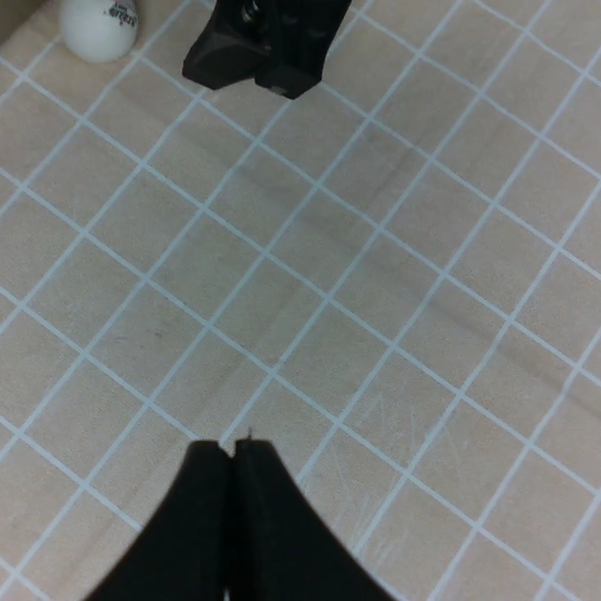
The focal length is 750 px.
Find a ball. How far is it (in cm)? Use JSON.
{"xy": [112, 34], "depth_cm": 38.4}
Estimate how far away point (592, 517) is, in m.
0.355
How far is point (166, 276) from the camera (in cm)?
36.7
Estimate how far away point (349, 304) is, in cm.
37.1
